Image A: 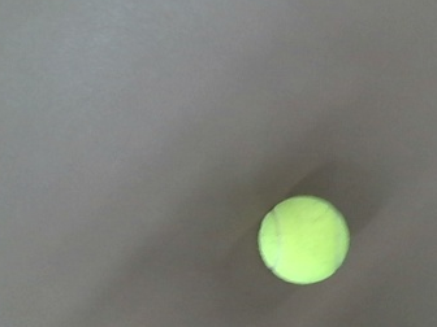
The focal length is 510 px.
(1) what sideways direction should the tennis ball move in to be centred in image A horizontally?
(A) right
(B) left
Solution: B
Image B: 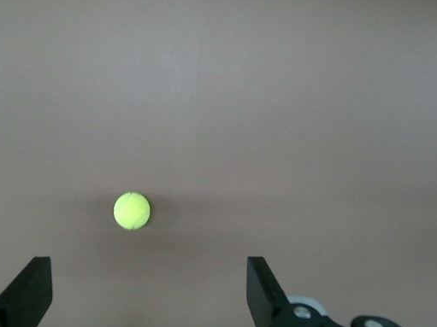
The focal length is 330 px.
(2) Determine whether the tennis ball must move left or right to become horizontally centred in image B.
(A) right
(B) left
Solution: A
